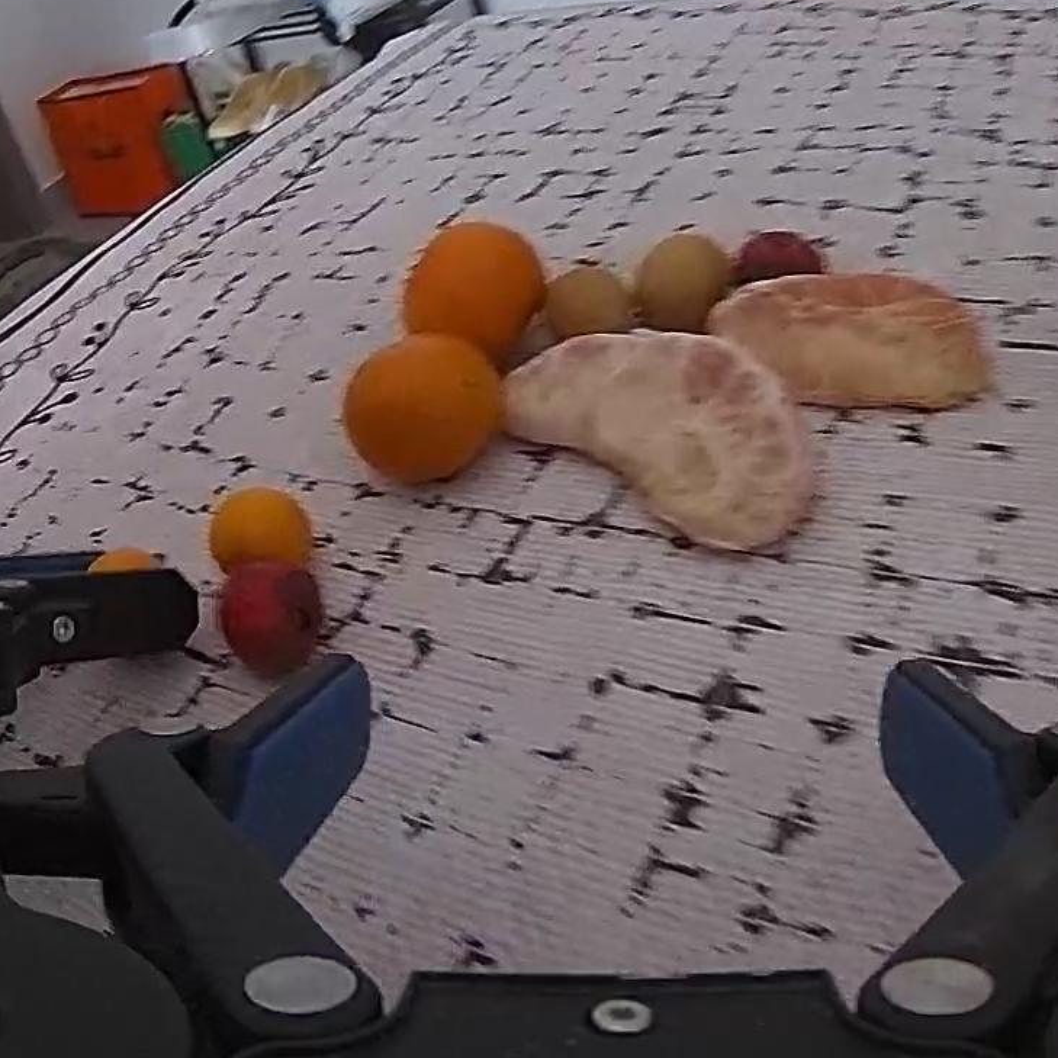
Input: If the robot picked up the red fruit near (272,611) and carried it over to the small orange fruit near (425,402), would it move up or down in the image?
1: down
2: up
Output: 2
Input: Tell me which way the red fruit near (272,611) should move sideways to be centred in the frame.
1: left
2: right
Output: 2
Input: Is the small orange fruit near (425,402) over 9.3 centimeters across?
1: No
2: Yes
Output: 1
